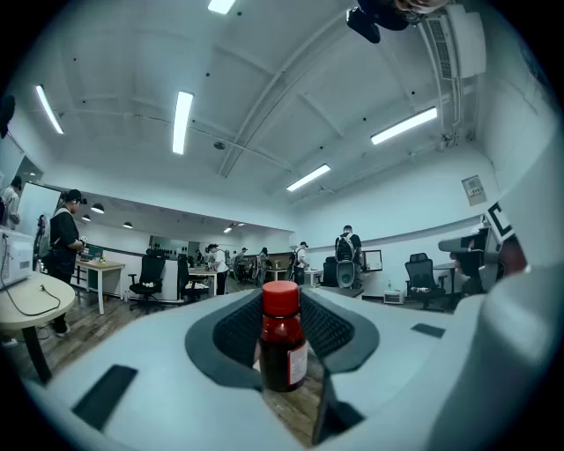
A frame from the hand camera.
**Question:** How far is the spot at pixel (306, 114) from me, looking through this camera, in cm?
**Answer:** approx. 196.2 centimeters

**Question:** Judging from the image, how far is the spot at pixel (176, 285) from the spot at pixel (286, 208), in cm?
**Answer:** approx. 401.7 centimeters

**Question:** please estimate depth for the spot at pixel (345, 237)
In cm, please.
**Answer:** approx. 227.3 centimeters

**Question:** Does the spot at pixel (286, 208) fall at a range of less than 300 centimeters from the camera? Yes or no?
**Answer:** no

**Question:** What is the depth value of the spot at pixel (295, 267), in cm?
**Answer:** approx. 370.2 centimeters

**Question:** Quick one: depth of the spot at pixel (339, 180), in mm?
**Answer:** approx. 3520 millimeters

